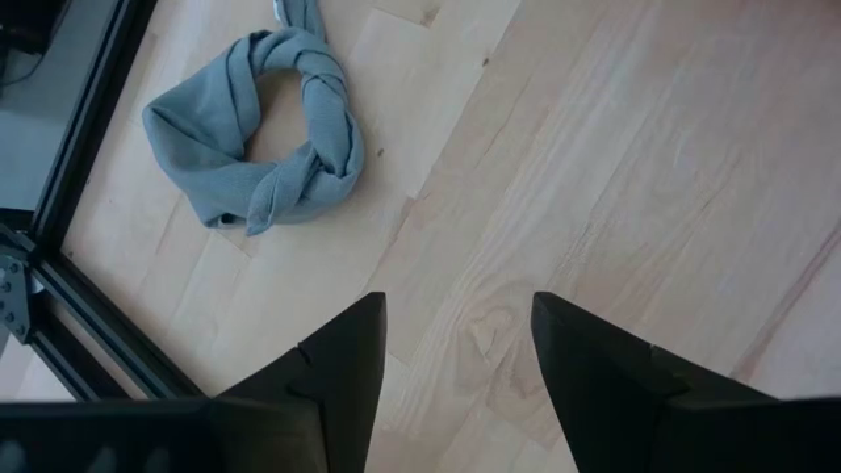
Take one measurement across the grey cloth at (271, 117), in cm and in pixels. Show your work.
Actual span ~ 12.9 cm
Edge pixels: (158, 161), (346, 89)
Apparent span = sqrt((346 - 158)**2 + (161 - 89)**2) = 201 px
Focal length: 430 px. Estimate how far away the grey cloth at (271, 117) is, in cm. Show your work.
Depth = focal length * actual span / apparent span = 430 * 12.9 / 201 = 27.6 cm
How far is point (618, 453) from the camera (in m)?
0.068
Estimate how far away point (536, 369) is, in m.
0.234
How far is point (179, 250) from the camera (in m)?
0.341
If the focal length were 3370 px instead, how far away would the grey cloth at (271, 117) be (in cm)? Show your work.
Depth = focal length * actual span / apparent span = 3370 * 12.9 / 201 = 216.3 cm
